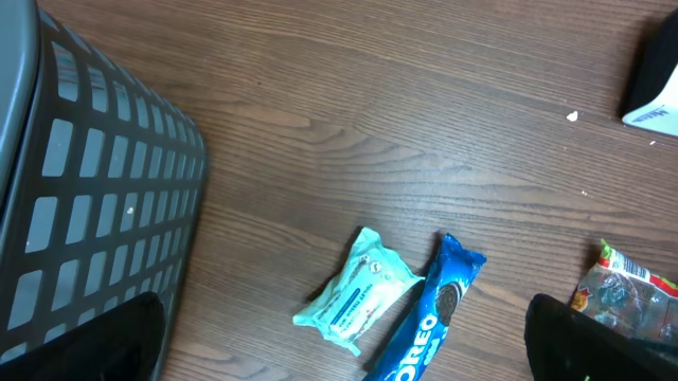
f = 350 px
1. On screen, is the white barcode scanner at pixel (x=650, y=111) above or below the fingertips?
In the photo, the white barcode scanner at pixel (x=650, y=111) is above the fingertips.
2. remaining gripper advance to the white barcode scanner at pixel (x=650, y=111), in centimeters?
I'd say 26.0 cm.
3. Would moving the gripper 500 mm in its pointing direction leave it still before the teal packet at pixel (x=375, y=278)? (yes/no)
No.
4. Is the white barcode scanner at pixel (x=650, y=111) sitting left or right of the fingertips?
Right, that's it.
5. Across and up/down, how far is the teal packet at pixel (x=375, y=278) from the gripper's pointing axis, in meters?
Aligning the claw with the teal packet at pixel (x=375, y=278) in gripper coordinates takes 0.036 m to the right and 0.166 m down.
